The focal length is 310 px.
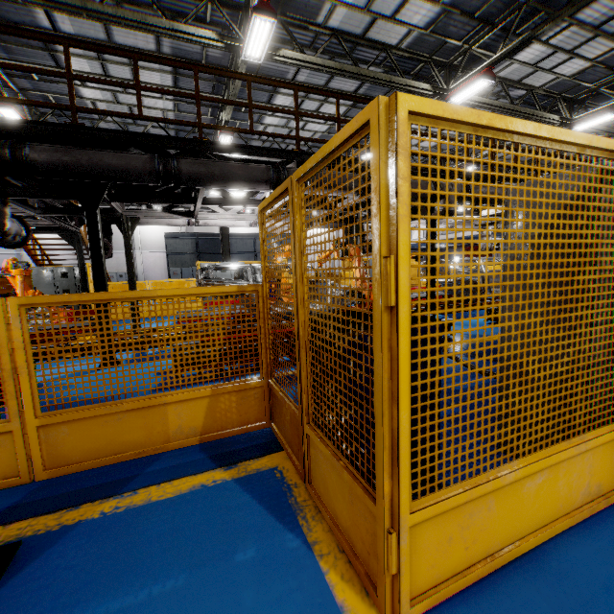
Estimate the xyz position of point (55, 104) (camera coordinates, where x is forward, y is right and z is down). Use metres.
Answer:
(5.01, -4.11, -3.31)

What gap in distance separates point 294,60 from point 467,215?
7.78m

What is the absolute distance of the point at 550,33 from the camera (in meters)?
10.3

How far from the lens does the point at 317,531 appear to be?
1.91 m

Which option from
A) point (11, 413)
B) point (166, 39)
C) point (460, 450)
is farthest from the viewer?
point (166, 39)

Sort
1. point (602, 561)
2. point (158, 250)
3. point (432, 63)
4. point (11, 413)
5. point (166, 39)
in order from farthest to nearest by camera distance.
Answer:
point (158, 250) → point (432, 63) → point (166, 39) → point (11, 413) → point (602, 561)

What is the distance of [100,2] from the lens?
7.46 m

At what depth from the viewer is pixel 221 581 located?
5.30 feet

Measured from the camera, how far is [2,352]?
7.65 feet

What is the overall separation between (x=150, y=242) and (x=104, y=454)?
97.2 ft

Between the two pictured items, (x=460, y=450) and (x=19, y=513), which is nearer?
(x=460, y=450)

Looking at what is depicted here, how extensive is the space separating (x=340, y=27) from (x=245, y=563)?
1302 centimetres

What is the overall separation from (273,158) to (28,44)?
34.0 ft

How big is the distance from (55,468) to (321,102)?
15.6 m

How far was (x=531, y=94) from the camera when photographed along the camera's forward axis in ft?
44.0

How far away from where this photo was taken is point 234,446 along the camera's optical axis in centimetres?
288

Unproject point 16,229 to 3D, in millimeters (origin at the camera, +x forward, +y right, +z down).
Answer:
(4871, -4605, -1225)

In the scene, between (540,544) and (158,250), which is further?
(158,250)

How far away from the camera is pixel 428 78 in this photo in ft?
40.5

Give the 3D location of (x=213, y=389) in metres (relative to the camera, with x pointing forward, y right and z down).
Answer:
(2.96, -0.90, 0.79)

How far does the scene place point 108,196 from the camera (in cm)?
711

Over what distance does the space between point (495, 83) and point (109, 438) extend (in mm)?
17744

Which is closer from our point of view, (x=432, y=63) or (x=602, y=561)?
(x=602, y=561)
